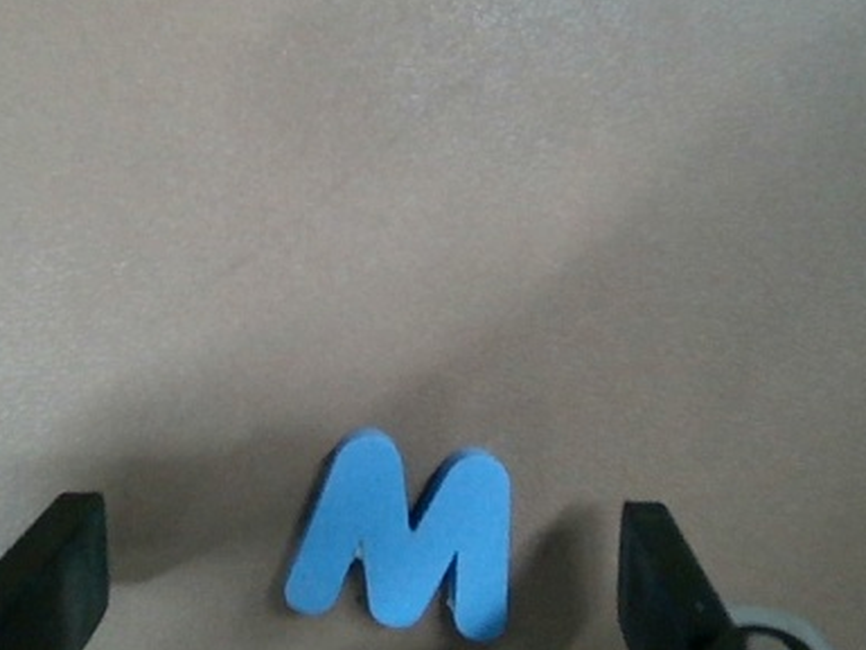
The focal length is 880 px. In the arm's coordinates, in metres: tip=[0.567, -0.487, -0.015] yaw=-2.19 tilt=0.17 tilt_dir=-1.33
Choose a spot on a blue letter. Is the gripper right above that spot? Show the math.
Blue letter: at (461, 531)
Going straight down, the gripper lands at: (364, 543)
Error right in the image ~ 0.017 m
Error up in the image ~ 0.006 m
Image right, in the arm's axes = (cos(yaw), sin(yaw)) = (cos(-2.19), sin(-2.19)) = (-0.580, -0.814)
Image up, in the arm's axes = (-sin(yaw), cos(yaw)) = (0.814, -0.580)
Move = error right * image right + error up * image up = 0.017 * (-0.580, -0.814) + 0.006 * (0.814, -0.580) = (-0.005, -0.017) m
Target = tip + move = (0.567, -0.487) + (-0.005, -0.017) = (0.562, -0.504) m
Length of the move = sqrt((-0.005)**2 + (-0.017)**2) = 0.018 m
Lined up (within 0.02 m)? 0.018 < 0.02, so yes
